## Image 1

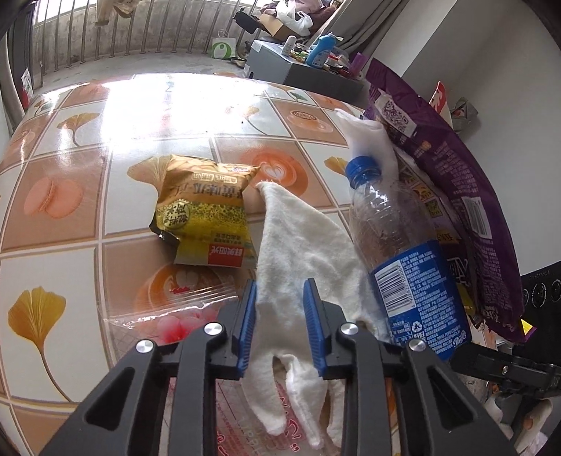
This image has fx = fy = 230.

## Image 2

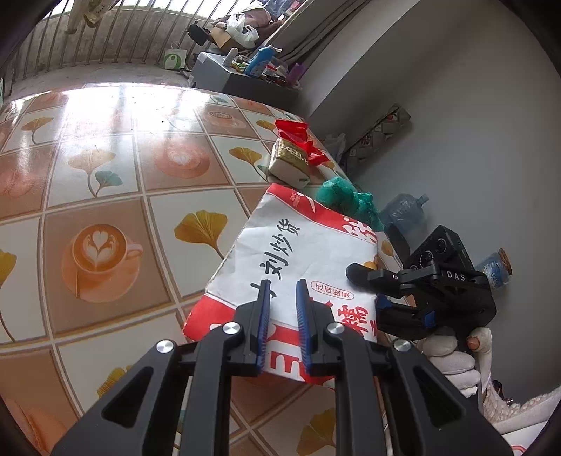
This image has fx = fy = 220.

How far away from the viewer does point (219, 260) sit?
17.1 cm
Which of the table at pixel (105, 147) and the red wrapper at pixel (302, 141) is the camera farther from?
The red wrapper
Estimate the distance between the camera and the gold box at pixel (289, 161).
26.5 cm
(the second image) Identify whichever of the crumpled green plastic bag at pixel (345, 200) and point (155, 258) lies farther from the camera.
The crumpled green plastic bag at pixel (345, 200)
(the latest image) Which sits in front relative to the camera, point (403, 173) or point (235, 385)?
Point (235, 385)
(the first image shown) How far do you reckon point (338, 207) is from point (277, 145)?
9.2 cm
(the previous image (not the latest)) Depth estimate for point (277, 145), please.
23.2 cm
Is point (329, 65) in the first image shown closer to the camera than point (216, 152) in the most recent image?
No
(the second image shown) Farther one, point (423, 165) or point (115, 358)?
Point (423, 165)
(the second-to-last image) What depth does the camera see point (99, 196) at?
12.7 cm
